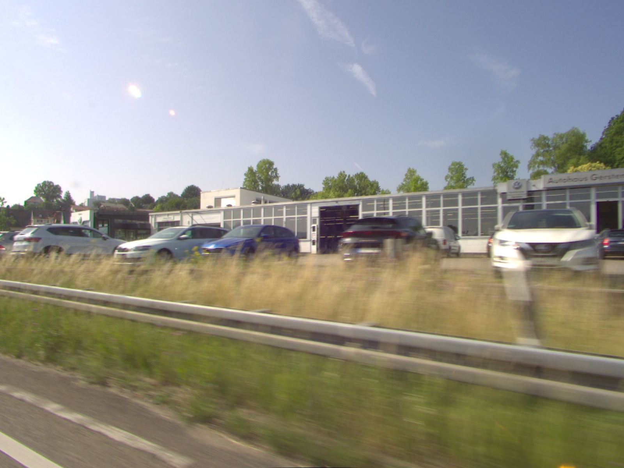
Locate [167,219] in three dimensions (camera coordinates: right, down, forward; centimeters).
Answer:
(-1610, -156, 4283)

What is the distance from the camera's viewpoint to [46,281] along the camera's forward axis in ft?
24.0

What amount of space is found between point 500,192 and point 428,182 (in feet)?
149

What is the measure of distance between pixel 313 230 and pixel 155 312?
28.3m

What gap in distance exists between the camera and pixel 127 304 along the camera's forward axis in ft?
16.8

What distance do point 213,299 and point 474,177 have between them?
75943mm

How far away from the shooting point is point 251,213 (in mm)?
41753

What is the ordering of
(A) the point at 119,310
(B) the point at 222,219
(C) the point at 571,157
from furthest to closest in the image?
(C) the point at 571,157 → (B) the point at 222,219 → (A) the point at 119,310

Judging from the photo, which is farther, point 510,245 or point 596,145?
point 596,145

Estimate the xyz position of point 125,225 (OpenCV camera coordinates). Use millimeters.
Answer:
(-21566, -931, 44301)

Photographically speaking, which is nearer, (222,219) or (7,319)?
(7,319)

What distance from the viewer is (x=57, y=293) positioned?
20.4ft

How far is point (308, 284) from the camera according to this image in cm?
558

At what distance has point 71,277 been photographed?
6.85 m

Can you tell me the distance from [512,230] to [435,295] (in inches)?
151

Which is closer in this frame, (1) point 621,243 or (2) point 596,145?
(1) point 621,243

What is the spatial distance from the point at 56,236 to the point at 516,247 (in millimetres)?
15250

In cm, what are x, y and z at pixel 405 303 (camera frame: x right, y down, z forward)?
(108, 77, 441)

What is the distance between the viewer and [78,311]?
572 centimetres

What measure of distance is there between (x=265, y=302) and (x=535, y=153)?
272ft

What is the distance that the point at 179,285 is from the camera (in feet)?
17.8

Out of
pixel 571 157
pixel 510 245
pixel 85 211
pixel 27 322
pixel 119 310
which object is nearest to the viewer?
pixel 119 310

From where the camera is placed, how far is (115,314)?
4548mm
